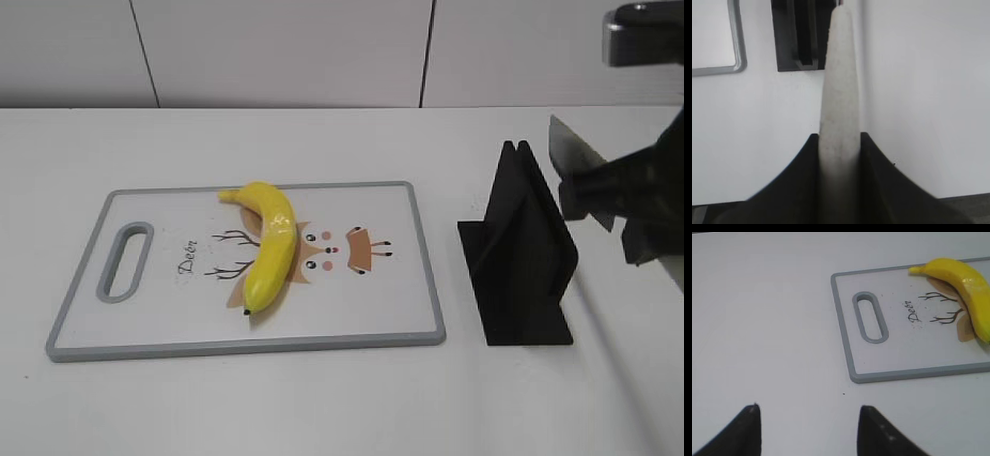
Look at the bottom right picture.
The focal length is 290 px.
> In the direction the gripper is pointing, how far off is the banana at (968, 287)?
Still 0.343 metres.
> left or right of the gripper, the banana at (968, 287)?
Hmm, right.
